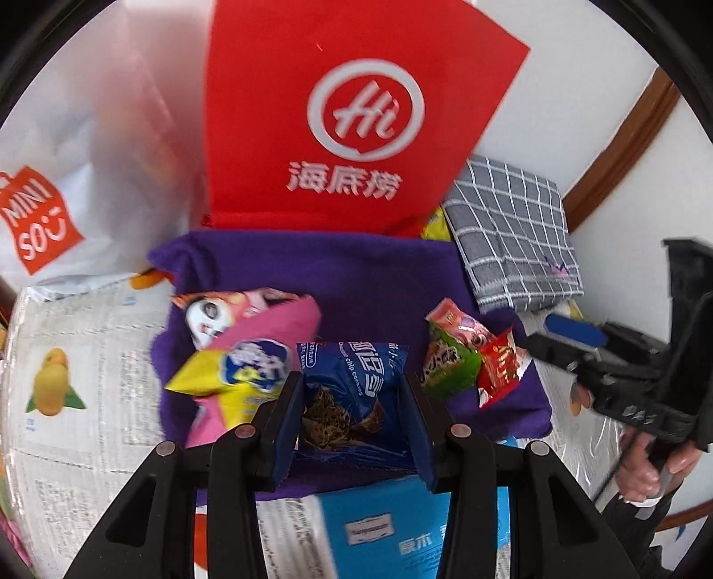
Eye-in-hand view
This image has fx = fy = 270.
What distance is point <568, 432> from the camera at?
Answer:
around 247 millimeters
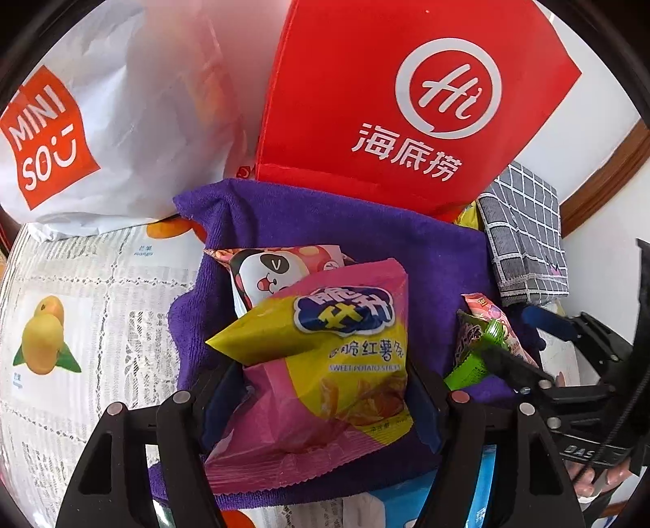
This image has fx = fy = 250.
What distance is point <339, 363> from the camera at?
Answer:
around 84 millimeters
